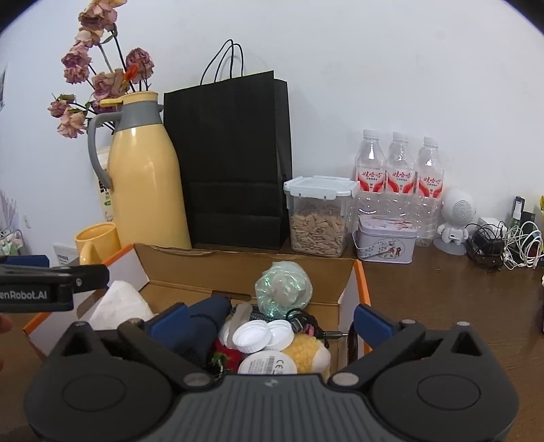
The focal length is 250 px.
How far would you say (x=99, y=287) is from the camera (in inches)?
5.93

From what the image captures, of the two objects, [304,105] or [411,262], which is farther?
[304,105]

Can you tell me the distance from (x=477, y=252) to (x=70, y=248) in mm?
1449

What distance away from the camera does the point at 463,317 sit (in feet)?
0.862

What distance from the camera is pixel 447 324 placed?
259 millimetres

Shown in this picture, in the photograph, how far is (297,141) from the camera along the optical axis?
49.9cm

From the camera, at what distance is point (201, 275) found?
1.119 feet

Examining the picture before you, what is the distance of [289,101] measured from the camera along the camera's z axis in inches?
18.32

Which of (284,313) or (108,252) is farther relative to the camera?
(108,252)

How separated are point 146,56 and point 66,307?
0.455 meters

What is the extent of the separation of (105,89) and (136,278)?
362mm

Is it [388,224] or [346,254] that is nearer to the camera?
[388,224]

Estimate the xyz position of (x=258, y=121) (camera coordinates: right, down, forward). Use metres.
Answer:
(-0.024, -0.210, 0.391)

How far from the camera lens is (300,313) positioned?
20.8cm

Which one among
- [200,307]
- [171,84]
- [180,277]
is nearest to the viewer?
[200,307]

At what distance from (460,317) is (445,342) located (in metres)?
0.290

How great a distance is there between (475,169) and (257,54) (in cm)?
54.0

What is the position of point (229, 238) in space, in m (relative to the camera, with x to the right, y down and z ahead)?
(-0.086, -0.013, 0.501)

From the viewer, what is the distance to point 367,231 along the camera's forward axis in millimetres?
405

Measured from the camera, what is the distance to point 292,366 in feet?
0.521

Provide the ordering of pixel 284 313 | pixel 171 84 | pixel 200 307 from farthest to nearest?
pixel 171 84, pixel 284 313, pixel 200 307

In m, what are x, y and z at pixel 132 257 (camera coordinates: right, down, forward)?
(-0.212, 0.018, 0.343)

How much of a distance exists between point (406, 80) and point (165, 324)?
0.561 metres
